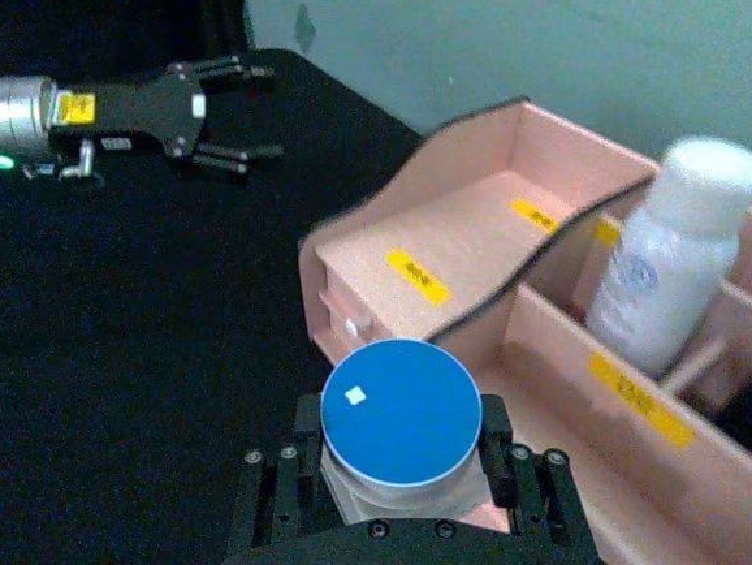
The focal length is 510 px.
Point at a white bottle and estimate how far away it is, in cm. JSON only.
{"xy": [673, 255], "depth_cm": 20.2}
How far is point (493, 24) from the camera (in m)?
0.47
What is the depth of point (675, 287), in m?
0.21
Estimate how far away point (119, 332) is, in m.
0.37
